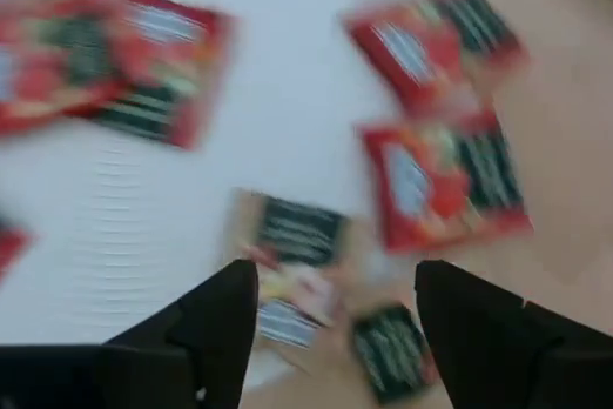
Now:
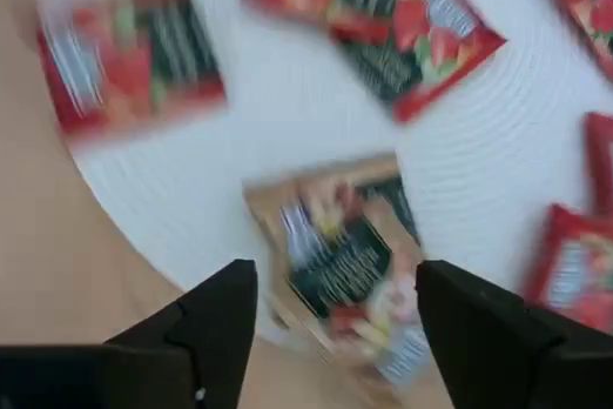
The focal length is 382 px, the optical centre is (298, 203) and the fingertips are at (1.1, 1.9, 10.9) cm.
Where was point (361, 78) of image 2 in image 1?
[125, 133]
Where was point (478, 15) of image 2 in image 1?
[185, 6]
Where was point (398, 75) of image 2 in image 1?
[158, 109]
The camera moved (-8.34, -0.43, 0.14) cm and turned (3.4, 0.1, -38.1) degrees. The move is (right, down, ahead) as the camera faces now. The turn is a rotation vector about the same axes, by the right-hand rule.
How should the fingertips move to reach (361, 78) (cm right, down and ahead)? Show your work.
Match in image 1: (125, 133)
Lens distortion: small
Corrected for the turn = (125, 133) rotated by (-3.4, -0.1, 38.1) degrees = (199, 64)
Disparity in x = 199 − 361 = -162 px
Pixels from centre = 199 − 298 = -99 px
Depth = (focal length × move right − pixels from centre × move ahead) / disparity = (382 × (-8.34) − (-99) × 0.14) / (-162) = (-3185.88 − (-13.86)) / (-162) = -3172.02 / (-162) = 19.6 cm
Right of the camera = (x − centre x) × depth / focal length = (361 − 298) × 19.6 / 382 = 3.2 cm
Down from the camera = (y − centre y) × depth / focal length = (78 − 203) × 19.6 / 382 = -6.4 cm
Offset = (right, down, depth) − fingertips = (3.2, -6.4, 19.6) − (1.1, 1.9, 10.9) = (2.1, -8.3, 8.7) cm
If I closed now, would that point be between the fingertips? no
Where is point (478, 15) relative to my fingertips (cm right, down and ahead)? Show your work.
Match in image 1: (185, 6)
Lens distortion: small
Corrected for the turn = (185, 6) rotated by (-3.4, -0.1, 38.1) degrees = (322, 6)
Disparity in x = 322 − 478 = -156 px
Pixels from centre = 322 − 298 = 24 px
Depth = (focal length × move right − pixels from centre × move ahead) / disparity = (382 × (-8.34) − 24 × 0.14) / (-156) = (-3185.88 − 3.36) / (-156) = -3189.24 / (-156) = 20.4 cm
Right of the camera = (x − centre x) × depth / focal length = (478 − 298) × 20.4 / 382 = 9.6 cm
Down from the camera = (y − centre y) × depth / focal length = (15 − 203) × 20.4 / 382 = -10.0 cm
Offset = (right, down, depth) − fingertips = (9.6, -10.0, 20.4) − (1.1, 1.9, 10.9) = (8.5, -11.9, 9.5) cm
If I closed now, would that point be between the fingertips? no
